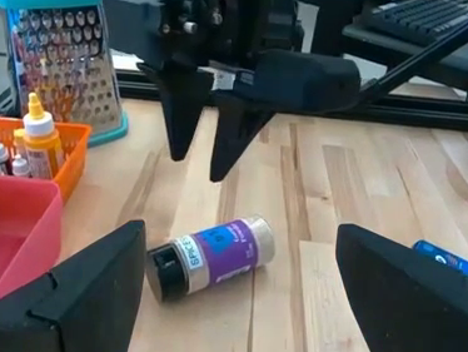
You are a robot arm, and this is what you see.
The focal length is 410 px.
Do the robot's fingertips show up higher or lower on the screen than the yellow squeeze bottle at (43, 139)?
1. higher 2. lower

2

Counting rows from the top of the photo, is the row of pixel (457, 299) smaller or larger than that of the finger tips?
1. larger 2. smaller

1

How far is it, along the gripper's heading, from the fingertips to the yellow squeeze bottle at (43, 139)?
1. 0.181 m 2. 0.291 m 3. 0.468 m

2

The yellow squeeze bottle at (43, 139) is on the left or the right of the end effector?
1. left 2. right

1

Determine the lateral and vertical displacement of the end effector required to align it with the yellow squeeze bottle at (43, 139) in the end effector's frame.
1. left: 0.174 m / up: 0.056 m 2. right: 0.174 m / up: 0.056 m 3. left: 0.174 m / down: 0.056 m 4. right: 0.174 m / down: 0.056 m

3

